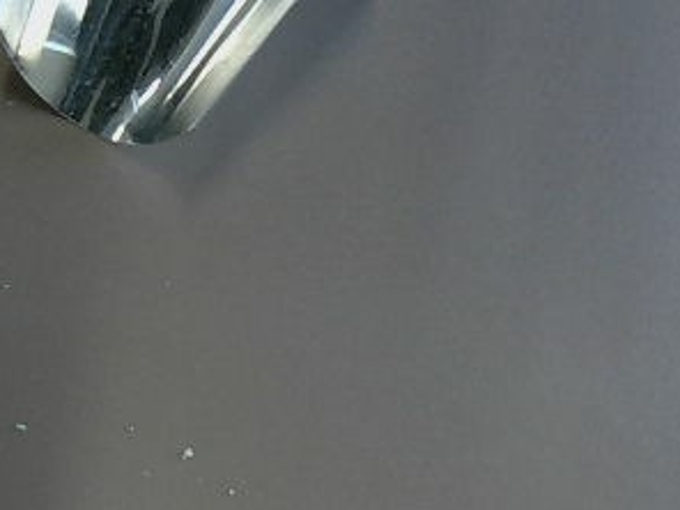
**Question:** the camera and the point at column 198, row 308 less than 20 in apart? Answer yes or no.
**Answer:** yes

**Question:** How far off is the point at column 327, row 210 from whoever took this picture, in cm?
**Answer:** 33.2 cm

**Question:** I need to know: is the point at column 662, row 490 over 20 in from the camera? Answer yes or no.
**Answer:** no

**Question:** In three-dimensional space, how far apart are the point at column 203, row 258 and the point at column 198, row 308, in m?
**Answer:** 0.016 m

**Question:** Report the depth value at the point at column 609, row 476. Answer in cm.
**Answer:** 33.4 cm

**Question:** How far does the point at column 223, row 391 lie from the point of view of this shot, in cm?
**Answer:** 32.5 cm

